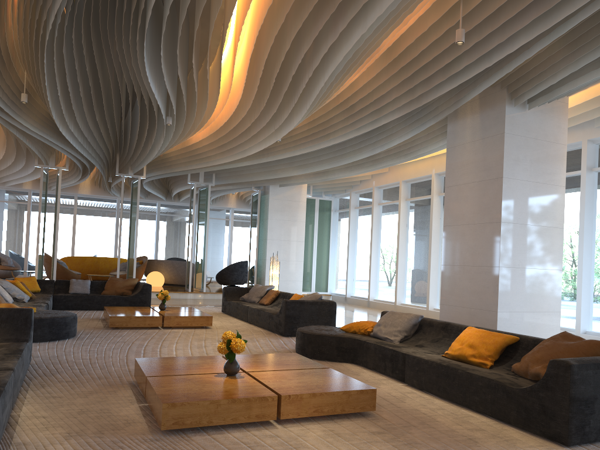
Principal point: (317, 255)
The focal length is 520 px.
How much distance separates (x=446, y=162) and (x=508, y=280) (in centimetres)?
221

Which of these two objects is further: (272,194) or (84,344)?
(272,194)

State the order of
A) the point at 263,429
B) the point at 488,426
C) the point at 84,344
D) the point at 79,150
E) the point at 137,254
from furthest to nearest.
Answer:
1. the point at 137,254
2. the point at 79,150
3. the point at 84,344
4. the point at 488,426
5. the point at 263,429

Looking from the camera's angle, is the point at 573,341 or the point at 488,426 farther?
the point at 573,341

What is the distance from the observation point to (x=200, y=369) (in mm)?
4403

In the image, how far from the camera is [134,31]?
673 cm

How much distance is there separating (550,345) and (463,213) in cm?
395

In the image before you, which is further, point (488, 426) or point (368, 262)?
point (368, 262)

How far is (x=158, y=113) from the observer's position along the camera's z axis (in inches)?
462

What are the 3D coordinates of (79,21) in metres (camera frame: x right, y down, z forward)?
(-3.37, -3.30, 7.35)

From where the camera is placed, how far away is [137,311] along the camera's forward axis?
8.85m

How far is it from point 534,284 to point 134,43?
642cm

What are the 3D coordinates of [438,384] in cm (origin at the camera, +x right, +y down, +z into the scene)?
(108, 116, 466)

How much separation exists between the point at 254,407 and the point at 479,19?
4.46 m

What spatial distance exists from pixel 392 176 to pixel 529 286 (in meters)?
7.31

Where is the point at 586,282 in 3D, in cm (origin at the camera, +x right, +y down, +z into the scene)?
(457, 47, 884)

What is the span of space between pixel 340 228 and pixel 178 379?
13.6 metres

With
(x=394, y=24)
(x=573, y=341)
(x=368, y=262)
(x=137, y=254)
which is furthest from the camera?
(x=137, y=254)

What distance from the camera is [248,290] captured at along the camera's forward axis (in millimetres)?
11494

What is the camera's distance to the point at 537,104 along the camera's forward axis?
7197mm

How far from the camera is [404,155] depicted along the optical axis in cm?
1113

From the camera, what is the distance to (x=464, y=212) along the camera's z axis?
26.0ft

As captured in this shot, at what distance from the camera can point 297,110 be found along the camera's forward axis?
8.65 meters
